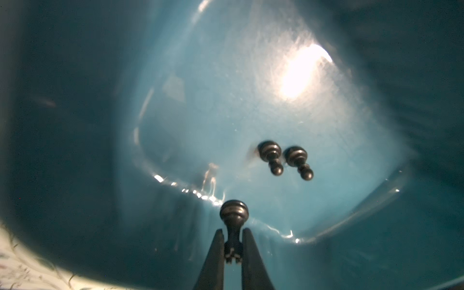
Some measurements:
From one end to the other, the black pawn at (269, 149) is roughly 24 millimetres.
